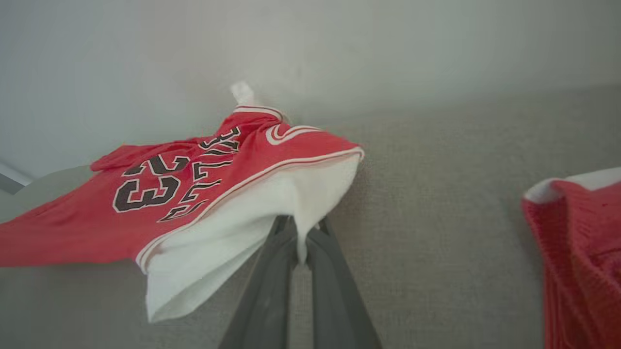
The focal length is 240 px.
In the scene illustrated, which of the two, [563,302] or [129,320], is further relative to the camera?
[129,320]

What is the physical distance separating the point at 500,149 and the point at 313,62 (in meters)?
0.26

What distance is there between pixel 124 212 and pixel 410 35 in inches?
15.53

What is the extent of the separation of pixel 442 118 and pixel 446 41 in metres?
0.14

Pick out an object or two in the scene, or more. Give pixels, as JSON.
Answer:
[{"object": "garment", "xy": [233, 228]}]

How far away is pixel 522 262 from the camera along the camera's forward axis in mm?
134

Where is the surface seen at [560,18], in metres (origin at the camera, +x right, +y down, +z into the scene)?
(0.292, -0.181, 0.254)

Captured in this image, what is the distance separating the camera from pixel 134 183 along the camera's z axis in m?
0.28

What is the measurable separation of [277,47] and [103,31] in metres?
0.27

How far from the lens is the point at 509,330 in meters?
0.12

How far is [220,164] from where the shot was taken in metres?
0.27

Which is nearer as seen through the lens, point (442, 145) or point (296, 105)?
point (442, 145)

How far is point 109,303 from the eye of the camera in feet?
0.65

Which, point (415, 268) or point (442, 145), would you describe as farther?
point (442, 145)

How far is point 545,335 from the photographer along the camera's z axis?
0.11 meters

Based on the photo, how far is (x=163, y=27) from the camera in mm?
333

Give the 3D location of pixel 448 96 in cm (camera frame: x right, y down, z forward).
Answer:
(21.2, -11.8, 35.8)

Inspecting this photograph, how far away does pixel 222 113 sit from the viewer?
0.45 metres
